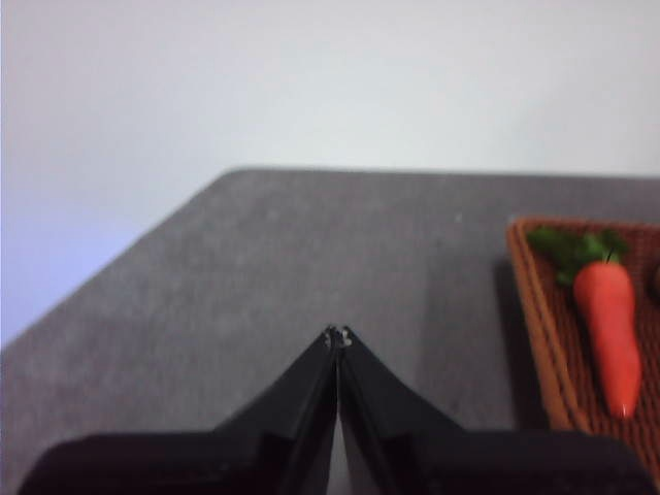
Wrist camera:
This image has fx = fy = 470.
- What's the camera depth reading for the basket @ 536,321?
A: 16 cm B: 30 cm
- B: 30 cm
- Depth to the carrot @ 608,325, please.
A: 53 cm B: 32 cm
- B: 32 cm
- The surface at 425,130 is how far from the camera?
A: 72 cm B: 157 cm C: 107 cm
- A: 72 cm
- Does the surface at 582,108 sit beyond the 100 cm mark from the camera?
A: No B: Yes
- A: No
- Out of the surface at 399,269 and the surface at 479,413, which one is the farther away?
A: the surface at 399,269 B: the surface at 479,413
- A: the surface at 399,269
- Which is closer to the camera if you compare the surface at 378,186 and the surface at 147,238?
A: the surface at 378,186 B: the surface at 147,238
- B: the surface at 147,238
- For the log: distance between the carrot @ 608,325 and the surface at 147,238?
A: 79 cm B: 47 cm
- B: 47 cm
